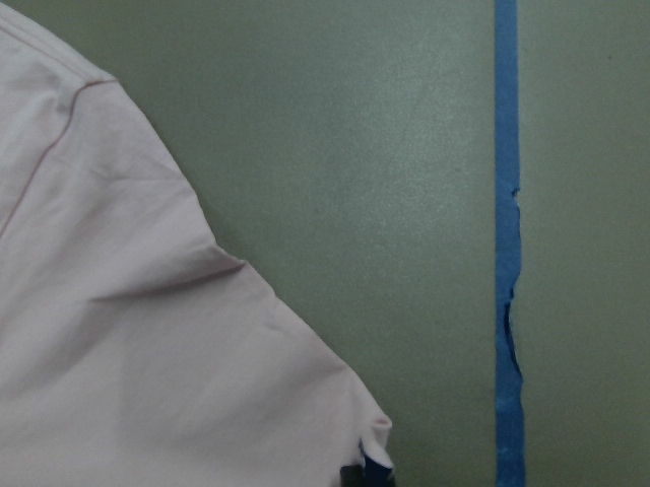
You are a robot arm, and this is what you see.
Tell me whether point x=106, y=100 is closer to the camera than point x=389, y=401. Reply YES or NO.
NO.

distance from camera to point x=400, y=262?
7.3 inches.

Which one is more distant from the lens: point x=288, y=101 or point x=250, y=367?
Point x=288, y=101.

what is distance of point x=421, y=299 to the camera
7.1 inches.

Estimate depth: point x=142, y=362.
6.8 inches.

